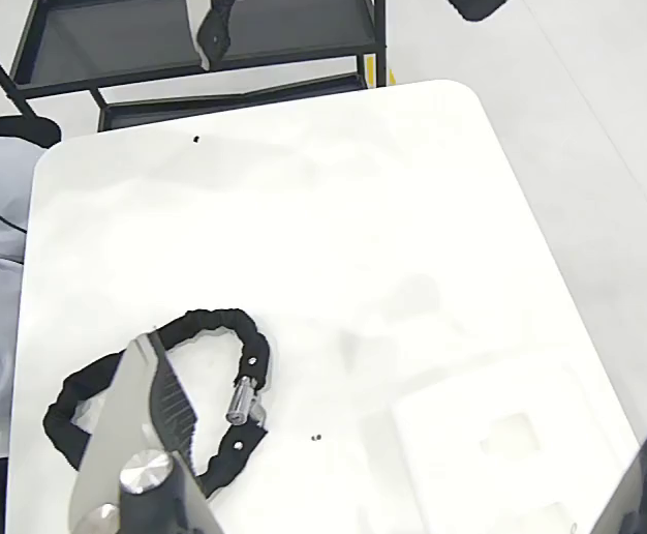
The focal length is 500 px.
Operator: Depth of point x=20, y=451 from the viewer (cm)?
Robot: 51.5 centimetres.
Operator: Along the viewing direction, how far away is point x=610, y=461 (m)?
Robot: 0.398 metres.
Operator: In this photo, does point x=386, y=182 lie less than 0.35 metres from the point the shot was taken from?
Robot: No.
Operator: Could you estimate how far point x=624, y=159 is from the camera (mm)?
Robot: 1383 millimetres.
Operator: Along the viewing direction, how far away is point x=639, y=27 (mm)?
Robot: 1704 millimetres.
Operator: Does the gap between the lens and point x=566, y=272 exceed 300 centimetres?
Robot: No.
